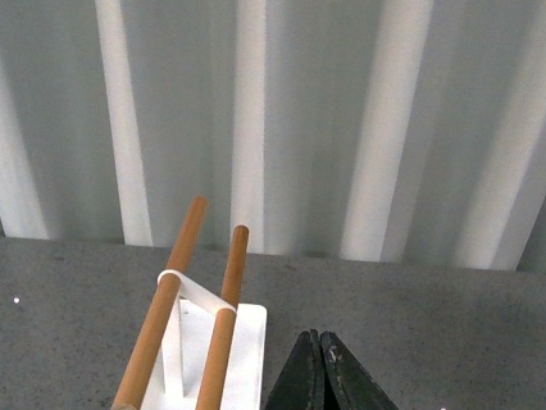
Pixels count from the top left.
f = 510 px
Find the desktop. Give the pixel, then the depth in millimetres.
[495, 352], 522 mm

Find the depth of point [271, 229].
That's 648 mm.

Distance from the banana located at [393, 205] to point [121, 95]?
This photo doesn't show any banana.

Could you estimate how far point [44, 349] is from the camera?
Roughly 484 mm from the viewpoint.

